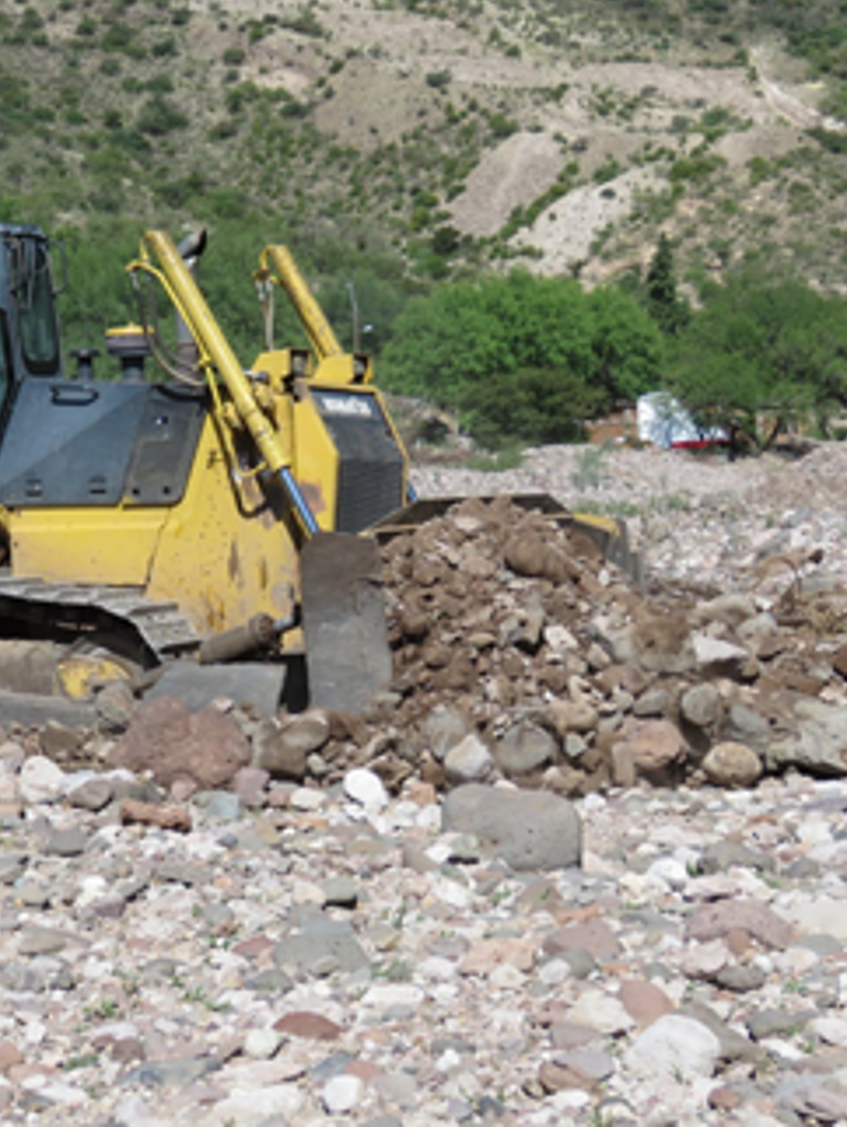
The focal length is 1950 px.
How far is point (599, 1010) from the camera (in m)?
5.379
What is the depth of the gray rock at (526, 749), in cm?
806.2
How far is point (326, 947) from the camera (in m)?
5.992
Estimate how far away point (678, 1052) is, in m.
5.086
